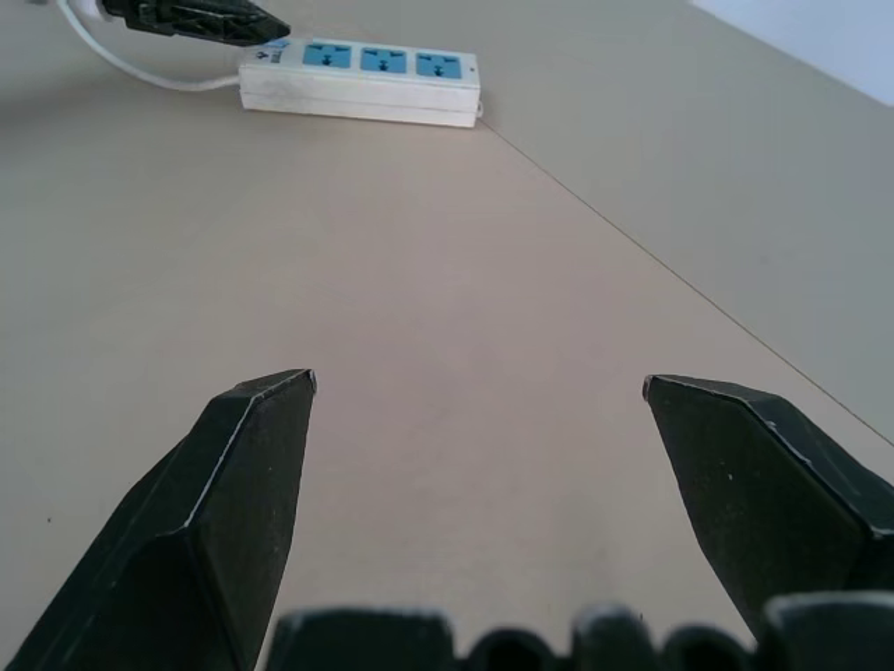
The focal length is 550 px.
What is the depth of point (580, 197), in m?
0.41
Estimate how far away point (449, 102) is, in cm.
42.6
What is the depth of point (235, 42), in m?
0.39
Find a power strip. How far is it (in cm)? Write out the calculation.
Position in the image: (330, 77)
Edges: (239, 70), (480, 90)
Size in pixels = √((480 - 239)² + (90 - 70)²) = 242 px
True size ≈ 17.7 cm
Distance = focal length × true size / size in pixels = 550 × 17.7 / 242 = 40.2 cm
